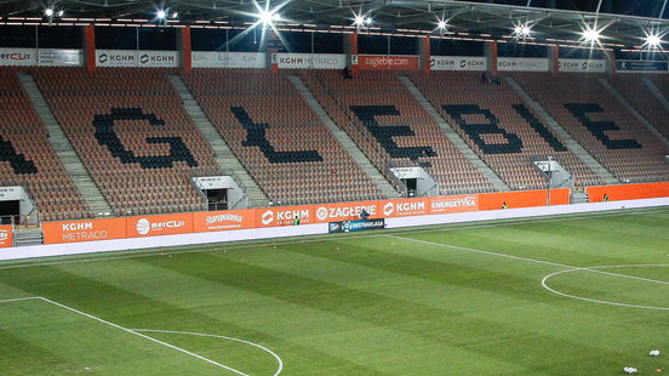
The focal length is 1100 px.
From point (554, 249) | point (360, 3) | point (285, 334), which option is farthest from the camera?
point (360, 3)

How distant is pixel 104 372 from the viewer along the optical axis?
2501 centimetres

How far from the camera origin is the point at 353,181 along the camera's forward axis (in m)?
53.5

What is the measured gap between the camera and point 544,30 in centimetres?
6160

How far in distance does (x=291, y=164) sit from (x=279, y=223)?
5.63 meters

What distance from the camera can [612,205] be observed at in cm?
5792

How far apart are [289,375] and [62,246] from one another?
21.2 meters

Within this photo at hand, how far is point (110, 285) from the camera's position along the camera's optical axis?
36.0 m

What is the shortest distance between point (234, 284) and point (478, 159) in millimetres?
25633

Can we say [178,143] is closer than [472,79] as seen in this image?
Yes

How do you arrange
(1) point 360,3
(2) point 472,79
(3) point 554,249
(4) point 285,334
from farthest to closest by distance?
(2) point 472,79 → (1) point 360,3 → (3) point 554,249 → (4) point 285,334

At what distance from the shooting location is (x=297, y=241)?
1814 inches

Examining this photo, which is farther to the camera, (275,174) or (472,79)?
(472,79)

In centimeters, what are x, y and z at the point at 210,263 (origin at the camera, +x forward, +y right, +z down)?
(4029, -440, 272)

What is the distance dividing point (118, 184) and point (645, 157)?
31.6 m

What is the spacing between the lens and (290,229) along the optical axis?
48.2 metres

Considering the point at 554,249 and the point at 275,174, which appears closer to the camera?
the point at 554,249

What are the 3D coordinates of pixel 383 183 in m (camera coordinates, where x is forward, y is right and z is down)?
(54.23, 2.43, -0.21)

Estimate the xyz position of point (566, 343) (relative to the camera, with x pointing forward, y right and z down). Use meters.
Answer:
(26.56, 5.69, 3.84)

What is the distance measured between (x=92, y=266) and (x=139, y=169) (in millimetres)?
10909

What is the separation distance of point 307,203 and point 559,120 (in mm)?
20817

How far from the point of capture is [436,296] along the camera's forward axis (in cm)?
3303

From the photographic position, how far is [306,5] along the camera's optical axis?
51626 mm
